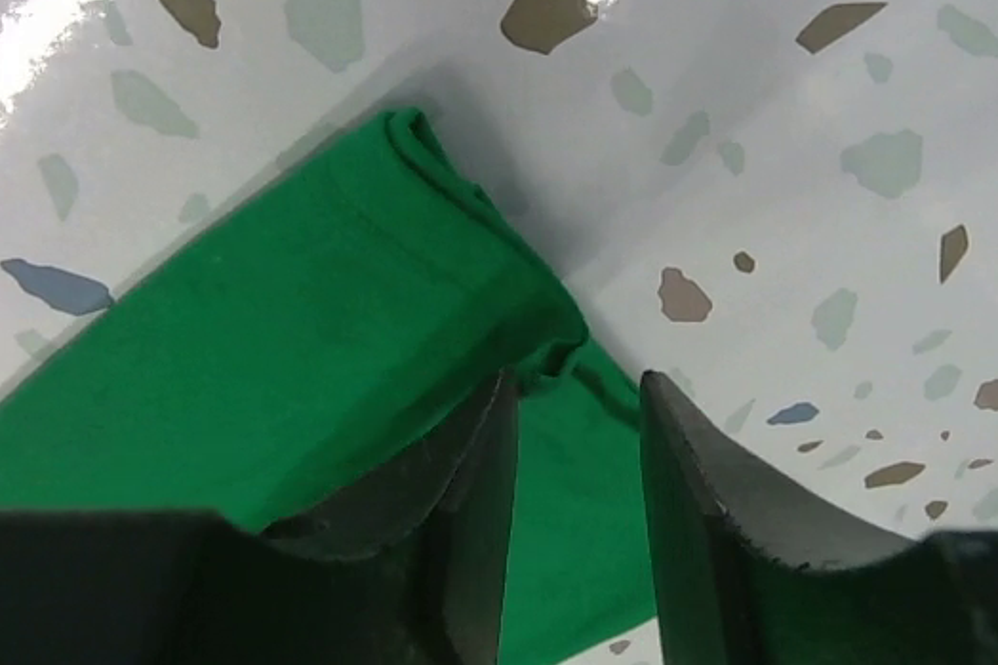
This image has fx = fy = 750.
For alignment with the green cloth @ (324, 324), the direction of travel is left.
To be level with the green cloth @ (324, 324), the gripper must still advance 25 millimeters.
